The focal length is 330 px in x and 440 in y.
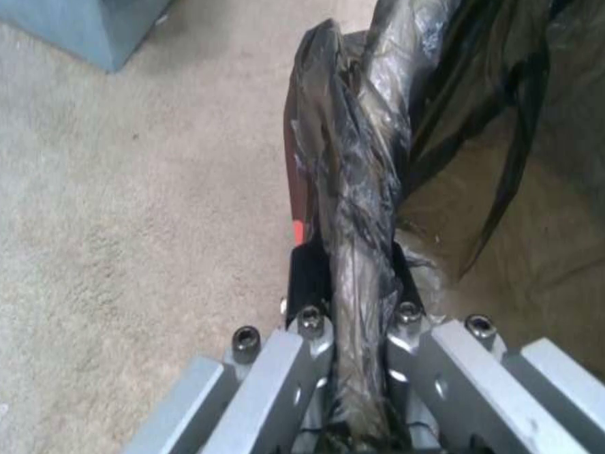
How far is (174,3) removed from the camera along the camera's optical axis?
0.586 metres

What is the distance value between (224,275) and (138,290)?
102 mm

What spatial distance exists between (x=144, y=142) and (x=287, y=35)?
0.994 feet

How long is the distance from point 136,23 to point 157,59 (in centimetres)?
4.7

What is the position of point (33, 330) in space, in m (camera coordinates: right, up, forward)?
(-0.294, -0.085, 0.368)

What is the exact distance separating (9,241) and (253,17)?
0.454 metres

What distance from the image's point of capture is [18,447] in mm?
330

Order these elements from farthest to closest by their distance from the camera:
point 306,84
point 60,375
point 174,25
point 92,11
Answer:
point 174,25 → point 92,11 → point 60,375 → point 306,84

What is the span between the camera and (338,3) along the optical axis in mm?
668

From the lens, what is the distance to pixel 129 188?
1.477 ft

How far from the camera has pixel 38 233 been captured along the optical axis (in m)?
0.404

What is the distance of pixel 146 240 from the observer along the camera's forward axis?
0.431m

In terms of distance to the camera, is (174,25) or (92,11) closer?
(92,11)

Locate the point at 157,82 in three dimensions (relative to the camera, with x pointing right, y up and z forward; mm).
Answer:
(-225, 169, 520)

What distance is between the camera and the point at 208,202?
18.48 inches

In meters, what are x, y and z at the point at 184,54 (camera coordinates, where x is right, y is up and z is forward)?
(-0.196, 0.215, 0.552)

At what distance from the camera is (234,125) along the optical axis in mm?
527

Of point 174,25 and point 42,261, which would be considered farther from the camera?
point 174,25

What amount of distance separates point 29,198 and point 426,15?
0.484 m

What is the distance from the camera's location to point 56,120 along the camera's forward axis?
460 mm

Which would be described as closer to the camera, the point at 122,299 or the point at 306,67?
the point at 306,67

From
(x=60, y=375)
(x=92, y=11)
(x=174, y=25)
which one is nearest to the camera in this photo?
(x=60, y=375)

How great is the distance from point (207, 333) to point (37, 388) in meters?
0.173
